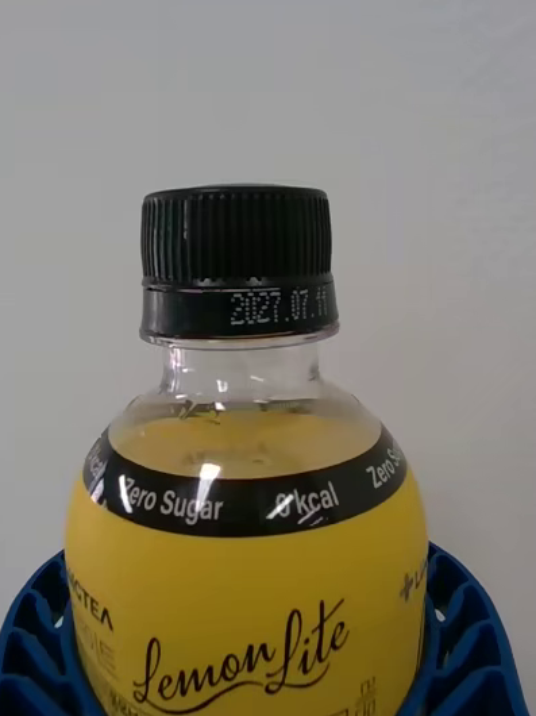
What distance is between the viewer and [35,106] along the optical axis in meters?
0.219

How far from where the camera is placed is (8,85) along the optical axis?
22.0cm

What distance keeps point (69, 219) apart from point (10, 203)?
0.029 meters

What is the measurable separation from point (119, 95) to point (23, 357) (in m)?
0.119

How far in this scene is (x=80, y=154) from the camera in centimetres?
21.6

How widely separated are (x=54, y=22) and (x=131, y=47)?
0.129 feet

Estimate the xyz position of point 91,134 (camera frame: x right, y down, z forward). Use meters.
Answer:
(-0.073, -0.093, 0.215)

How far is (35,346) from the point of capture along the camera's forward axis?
229 mm

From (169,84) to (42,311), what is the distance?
10.7 centimetres

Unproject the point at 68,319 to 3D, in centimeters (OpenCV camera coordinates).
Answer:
(-8.5, -1.6, 22.2)

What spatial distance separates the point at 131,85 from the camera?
0.686 ft

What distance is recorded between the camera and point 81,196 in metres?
0.217

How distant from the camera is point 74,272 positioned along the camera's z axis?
0.219m

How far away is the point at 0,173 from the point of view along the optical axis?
0.731 ft
